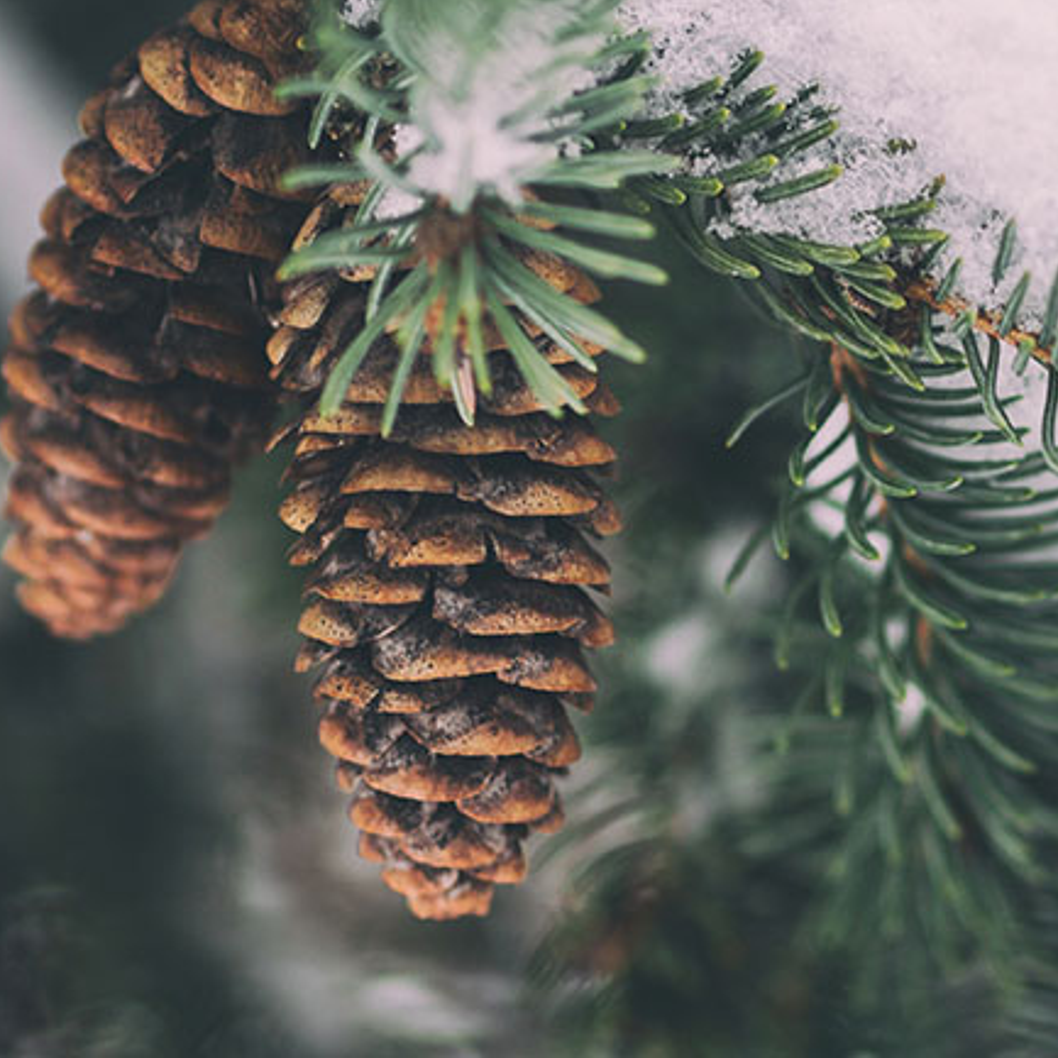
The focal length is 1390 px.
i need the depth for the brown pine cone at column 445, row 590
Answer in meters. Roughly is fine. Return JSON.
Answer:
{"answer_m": 0.19}
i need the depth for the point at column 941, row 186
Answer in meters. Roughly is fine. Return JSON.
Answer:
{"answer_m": 0.19}
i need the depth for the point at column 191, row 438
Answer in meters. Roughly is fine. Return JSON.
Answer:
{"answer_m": 0.21}
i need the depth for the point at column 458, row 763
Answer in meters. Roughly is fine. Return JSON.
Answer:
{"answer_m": 0.19}
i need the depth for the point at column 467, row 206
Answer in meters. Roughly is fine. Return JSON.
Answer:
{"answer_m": 0.16}
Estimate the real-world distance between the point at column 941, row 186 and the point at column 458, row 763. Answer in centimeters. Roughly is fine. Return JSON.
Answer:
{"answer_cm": 10}
